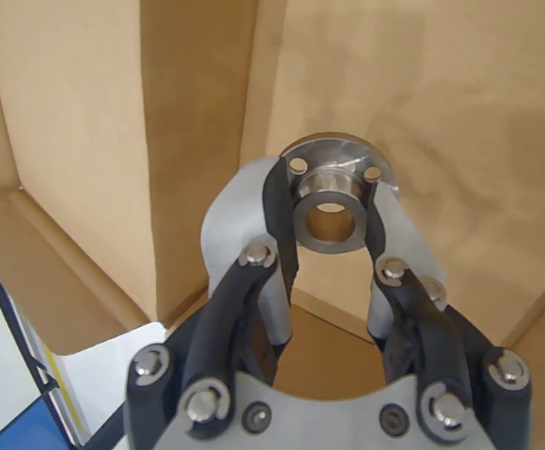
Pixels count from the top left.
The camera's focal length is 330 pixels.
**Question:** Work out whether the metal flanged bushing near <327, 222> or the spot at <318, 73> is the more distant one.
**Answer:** The spot at <318, 73>.

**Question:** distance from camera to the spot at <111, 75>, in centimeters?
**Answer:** 14.4 cm.

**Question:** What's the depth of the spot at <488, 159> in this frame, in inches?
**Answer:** 5.6 in.

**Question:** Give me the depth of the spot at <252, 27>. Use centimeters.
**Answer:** 16.2 cm.

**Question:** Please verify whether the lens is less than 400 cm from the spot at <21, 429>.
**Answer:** Yes.

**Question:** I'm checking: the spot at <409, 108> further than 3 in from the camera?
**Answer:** Yes.

